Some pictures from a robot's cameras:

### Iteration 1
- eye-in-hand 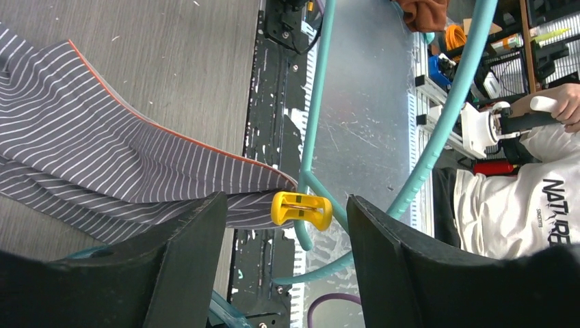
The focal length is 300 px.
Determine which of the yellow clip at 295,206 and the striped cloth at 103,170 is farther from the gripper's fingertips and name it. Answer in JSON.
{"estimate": "striped cloth"}

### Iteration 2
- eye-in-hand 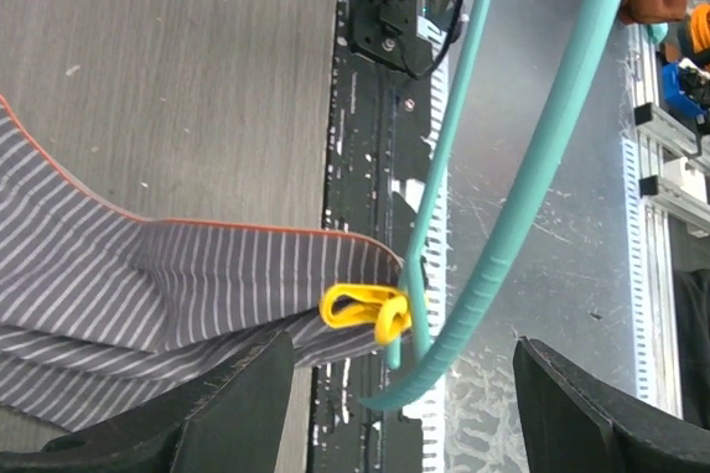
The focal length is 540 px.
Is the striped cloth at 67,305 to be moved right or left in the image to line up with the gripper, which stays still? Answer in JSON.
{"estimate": "right"}
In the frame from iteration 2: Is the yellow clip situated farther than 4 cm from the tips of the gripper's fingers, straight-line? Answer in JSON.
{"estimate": true}
